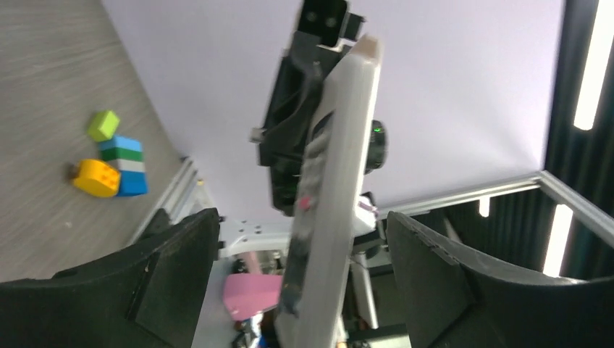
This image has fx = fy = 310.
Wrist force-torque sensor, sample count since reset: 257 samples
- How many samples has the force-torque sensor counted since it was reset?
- It has counted 257 samples since the reset.
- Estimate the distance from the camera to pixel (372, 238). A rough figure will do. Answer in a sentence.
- It's 22 inches away.
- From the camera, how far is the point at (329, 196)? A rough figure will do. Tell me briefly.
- 5 inches, roughly.
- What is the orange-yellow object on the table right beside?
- It is right beside the blue block with a green and white band.
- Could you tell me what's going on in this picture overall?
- The view looks out past two dark gripper fingers towards a tabletop with a few small, brightly coloured objects on it. A robot arm in white and black rises in the middle, with a pale wall or panel behind it. Off to the right is a darker area with bright strip lights.
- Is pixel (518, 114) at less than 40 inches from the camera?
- yes
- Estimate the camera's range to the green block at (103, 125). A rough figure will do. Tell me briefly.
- Around 20 inches.
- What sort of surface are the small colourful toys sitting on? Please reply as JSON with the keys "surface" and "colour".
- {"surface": "flat tabletop", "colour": "greyish brown"}
